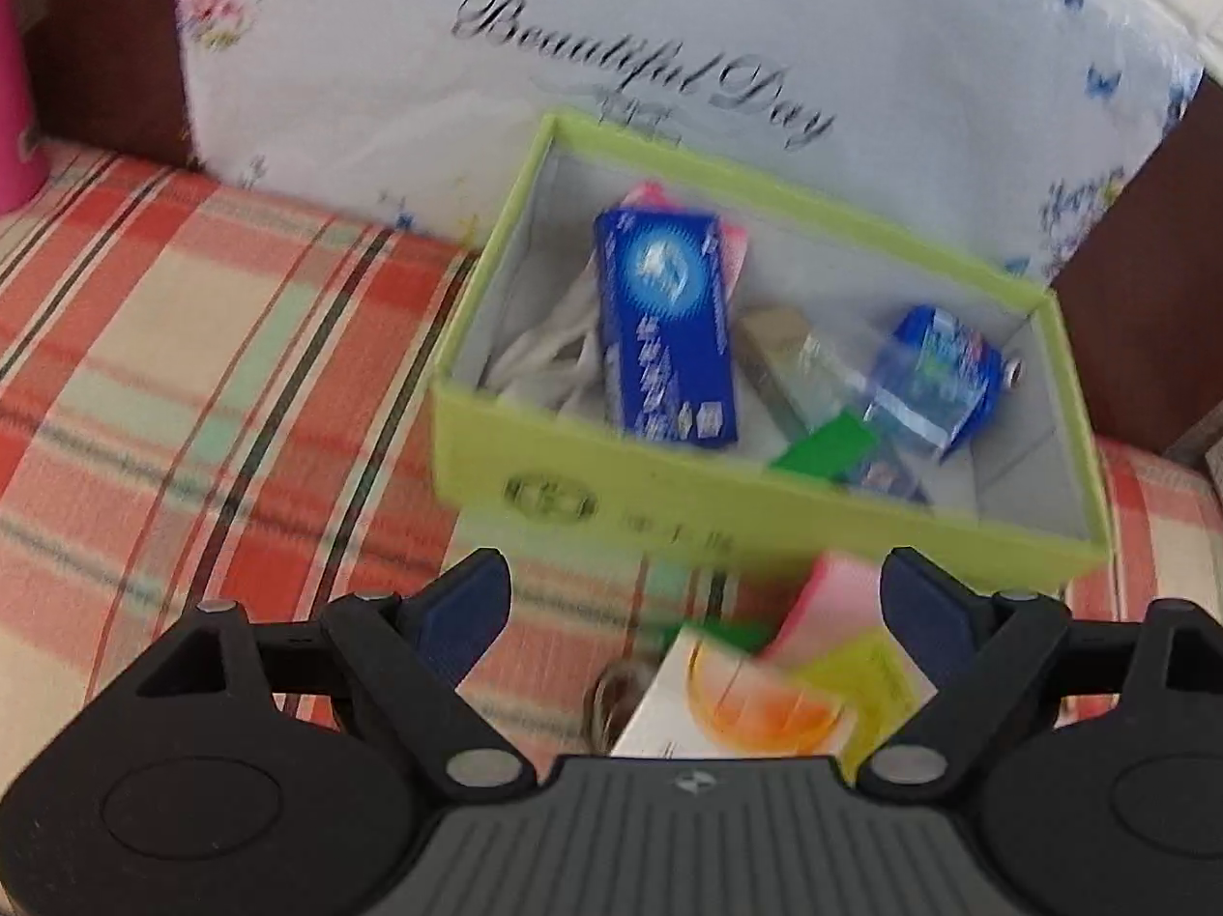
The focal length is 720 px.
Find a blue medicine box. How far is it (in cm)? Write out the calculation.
Location: (666, 329)
Endpoints: (594, 331), (729, 322)
Size in pixels = √((729 - 594)² + (331 - 322)²) = 135 px
Real size ≈ 5.9 cm
Depth = focal length · real size / size in pixels = 720 · 5.9 / 135 = 31.5 cm
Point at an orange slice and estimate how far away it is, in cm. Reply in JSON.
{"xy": [753, 706], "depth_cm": 20.5}
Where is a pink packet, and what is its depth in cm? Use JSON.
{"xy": [840, 590], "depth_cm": 26.6}
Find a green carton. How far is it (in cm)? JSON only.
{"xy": [826, 450], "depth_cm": 27.6}
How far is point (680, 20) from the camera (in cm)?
26.6
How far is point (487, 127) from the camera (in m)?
0.31
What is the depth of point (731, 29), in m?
0.27
